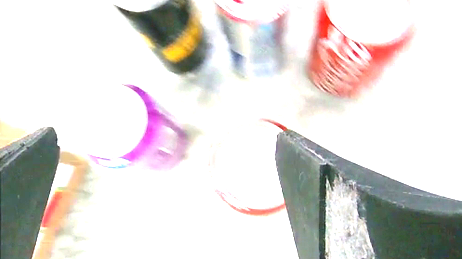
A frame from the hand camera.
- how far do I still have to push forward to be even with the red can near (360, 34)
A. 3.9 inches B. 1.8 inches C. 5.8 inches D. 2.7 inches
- A
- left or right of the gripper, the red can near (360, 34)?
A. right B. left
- A
